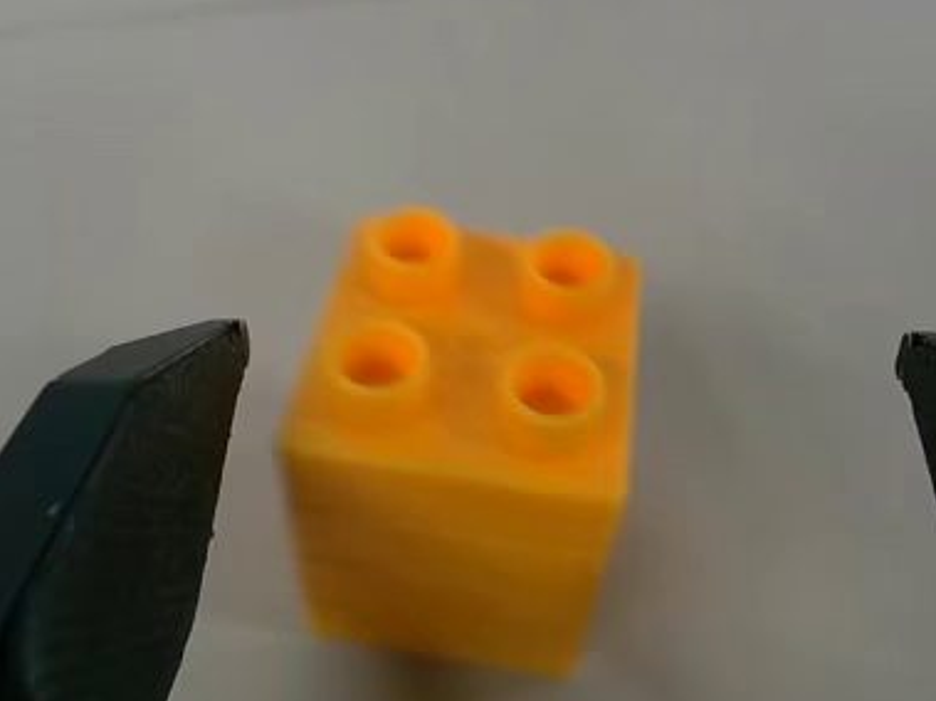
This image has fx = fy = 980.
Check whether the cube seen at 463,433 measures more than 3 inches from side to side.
no
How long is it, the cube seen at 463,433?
Measured along its longest side, the cube seen at 463,433 is about 1.9 inches.
